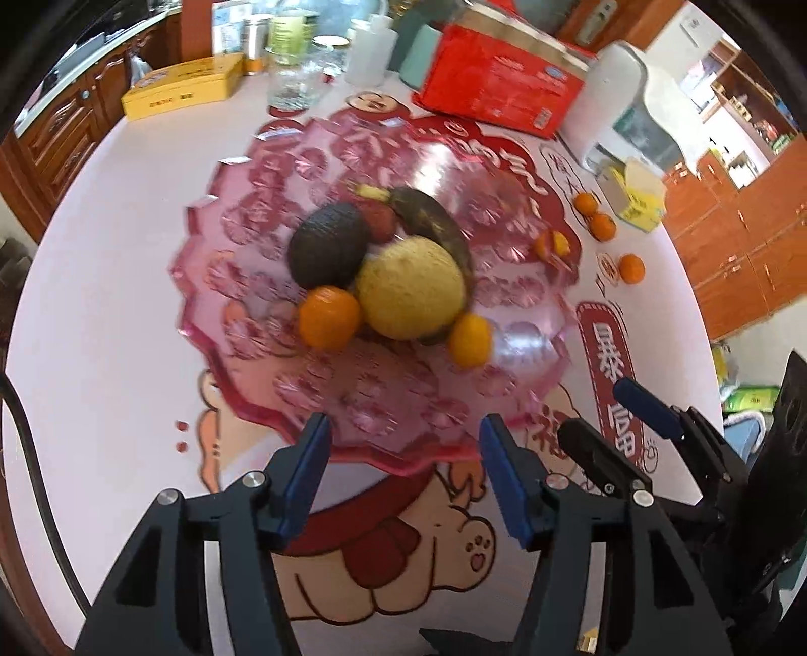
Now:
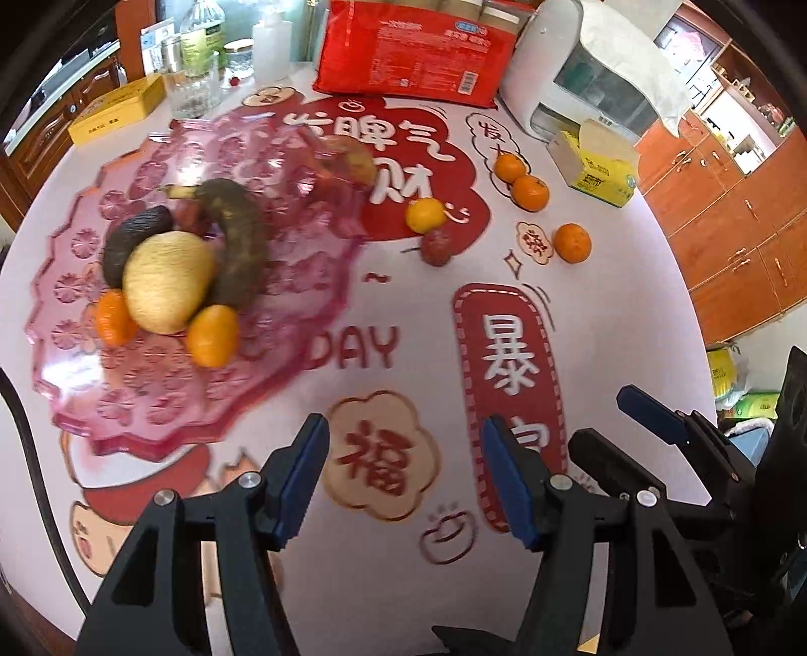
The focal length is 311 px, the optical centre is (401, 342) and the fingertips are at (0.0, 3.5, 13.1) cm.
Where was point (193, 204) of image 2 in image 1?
[387, 209]
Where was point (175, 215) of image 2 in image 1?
[366, 217]
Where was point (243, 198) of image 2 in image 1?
[444, 213]
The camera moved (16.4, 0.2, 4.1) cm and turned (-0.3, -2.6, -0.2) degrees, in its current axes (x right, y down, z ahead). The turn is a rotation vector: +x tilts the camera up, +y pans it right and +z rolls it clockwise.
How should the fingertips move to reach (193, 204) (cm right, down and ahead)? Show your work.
In image 1: (387, 209)
Lens distortion: too large to triangulate
Depth by eye ≈ 18.8 cm
Right of the camera ≈ -16.5 cm
Down from the camera ≈ -11.0 cm
Offset = (right, down, depth) - fingertips = (-16.5, -11.0, 18.8) - (0.0, 3.5, 13.1) = (-16.5, -14.5, 5.7) cm
Is that point where the fingertips would close? no
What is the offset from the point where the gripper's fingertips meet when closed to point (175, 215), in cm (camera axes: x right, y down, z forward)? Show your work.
In image 1: (366, 217)
Lens distortion: too large to triangulate
Depth by eye ≈ 18.9 cm
Right of the camera ≈ -18.6 cm
Down from the camera ≈ -10.5 cm
Offset = (right, down, depth) - fingertips = (-18.6, -10.5, 18.9) - (0.0, 3.5, 13.1) = (-18.6, -14.0, 5.8) cm
Is that point where the fingertips would close? no
